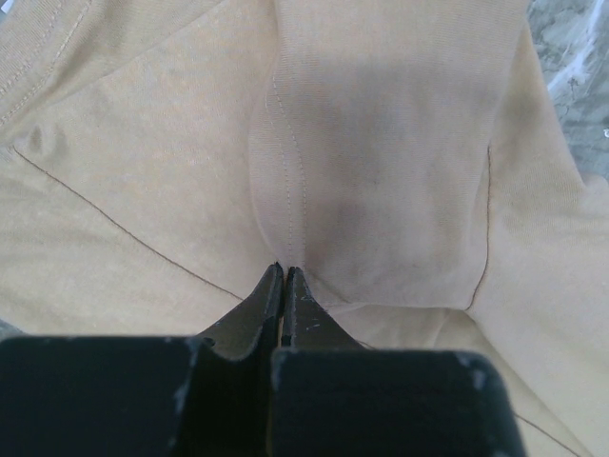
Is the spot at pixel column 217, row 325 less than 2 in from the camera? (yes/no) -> No
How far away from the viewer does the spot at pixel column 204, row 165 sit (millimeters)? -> 173 mm
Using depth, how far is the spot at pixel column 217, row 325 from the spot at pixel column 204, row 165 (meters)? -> 0.103 m
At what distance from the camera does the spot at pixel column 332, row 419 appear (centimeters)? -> 3.0 cm
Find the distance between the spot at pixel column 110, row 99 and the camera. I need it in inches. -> 6.3 in
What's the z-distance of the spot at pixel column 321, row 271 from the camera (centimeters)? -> 18.0 cm
